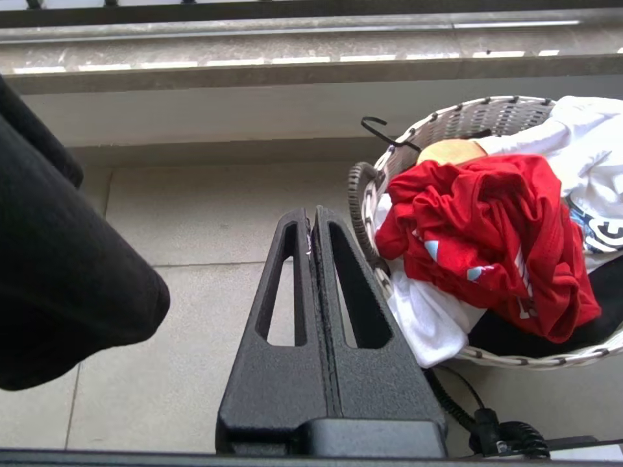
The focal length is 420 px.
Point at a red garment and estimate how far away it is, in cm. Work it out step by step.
Position in the image: (477, 216)
Edge pixels: (394, 179), (585, 267)
Span in pixels = √((585 - 394)² + (267 - 179)²) = 210 px
True span ≈ 20.6 cm
Depth = focal length × true span / span in pixels = 420 × 20.6 / 210 = 41.2 cm
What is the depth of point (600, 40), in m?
0.692
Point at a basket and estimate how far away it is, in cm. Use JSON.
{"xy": [503, 114], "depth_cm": 57.8}
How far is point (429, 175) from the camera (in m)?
0.432
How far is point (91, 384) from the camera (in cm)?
73.6
